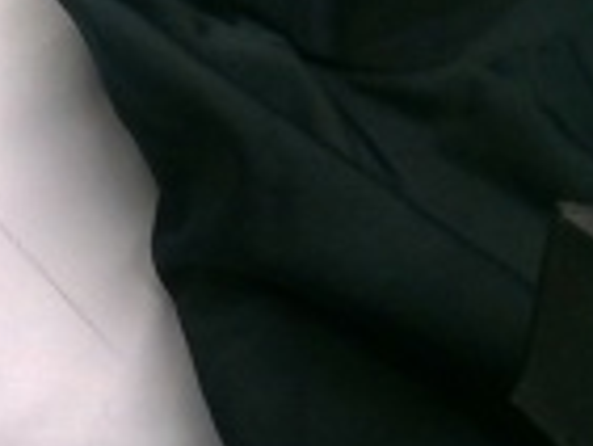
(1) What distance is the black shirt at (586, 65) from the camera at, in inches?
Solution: 7.3
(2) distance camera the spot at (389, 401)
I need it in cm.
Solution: 12.5
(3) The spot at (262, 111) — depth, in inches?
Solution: 5.3
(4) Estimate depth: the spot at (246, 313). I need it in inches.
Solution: 5.1
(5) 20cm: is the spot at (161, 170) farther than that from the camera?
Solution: Nope
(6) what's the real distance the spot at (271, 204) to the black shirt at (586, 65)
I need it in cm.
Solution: 8.3
